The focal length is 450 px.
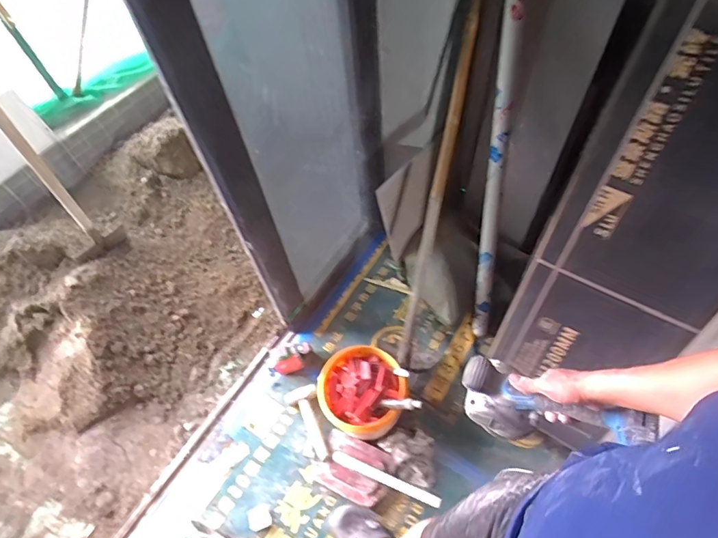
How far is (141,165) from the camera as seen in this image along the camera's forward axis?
198.1cm

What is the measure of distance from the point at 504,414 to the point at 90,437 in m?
1.487

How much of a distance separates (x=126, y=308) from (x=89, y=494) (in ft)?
2.026

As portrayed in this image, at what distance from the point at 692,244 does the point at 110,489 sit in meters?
1.788

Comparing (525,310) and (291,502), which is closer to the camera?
(525,310)

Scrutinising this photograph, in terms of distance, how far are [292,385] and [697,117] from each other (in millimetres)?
1312

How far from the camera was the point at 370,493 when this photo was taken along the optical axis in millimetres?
1326

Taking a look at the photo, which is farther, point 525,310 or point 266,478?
point 266,478

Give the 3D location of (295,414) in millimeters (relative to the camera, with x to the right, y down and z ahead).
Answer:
(-206, 479, 1496)

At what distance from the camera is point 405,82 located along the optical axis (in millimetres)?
1371

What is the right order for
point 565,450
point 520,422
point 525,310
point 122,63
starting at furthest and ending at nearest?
point 122,63
point 565,450
point 525,310
point 520,422

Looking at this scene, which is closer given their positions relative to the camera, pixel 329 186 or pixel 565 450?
pixel 565 450

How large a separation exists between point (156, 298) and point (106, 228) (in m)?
0.411

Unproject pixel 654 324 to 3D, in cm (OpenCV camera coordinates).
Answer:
(69.8, 13.1, 101.9)

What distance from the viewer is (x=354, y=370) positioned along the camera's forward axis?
1349 millimetres

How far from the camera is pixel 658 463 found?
0.967 feet

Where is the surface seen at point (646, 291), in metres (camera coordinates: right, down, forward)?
(0.655, 0.050, 0.982)

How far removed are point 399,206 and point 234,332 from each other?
82.9cm

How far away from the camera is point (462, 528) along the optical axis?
0.753 m

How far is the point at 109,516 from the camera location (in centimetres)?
147.6

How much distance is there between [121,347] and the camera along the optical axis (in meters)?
1.652

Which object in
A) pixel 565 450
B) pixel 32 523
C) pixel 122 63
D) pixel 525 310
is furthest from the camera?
pixel 122 63

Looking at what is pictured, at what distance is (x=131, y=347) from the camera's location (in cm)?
166.8
